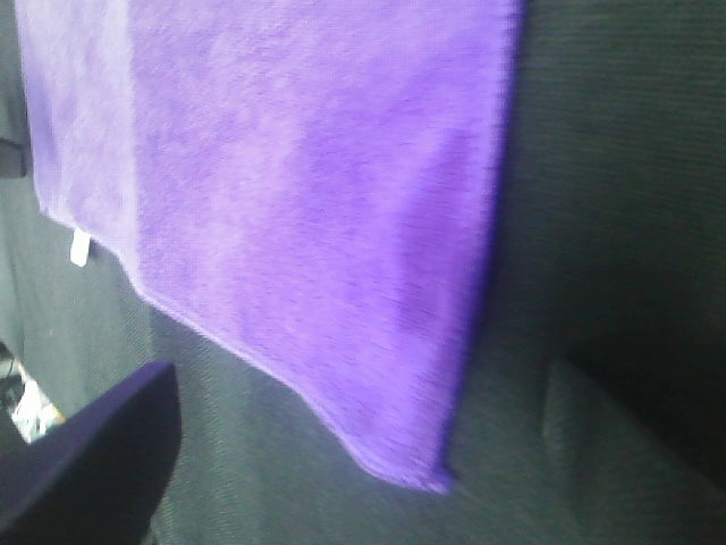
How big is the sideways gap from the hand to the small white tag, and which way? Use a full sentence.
The lateral move that lines the hand up with the small white tag is 5.4 inches left.
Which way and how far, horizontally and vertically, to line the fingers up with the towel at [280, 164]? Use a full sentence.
The gripper is lined up with the towel once it moves 0.9 inches left and 1.5 inches up.
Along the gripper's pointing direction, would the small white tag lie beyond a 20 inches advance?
Nope
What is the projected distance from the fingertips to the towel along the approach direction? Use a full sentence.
The approach depth from the fingertips to the towel is about 2.3 inches.
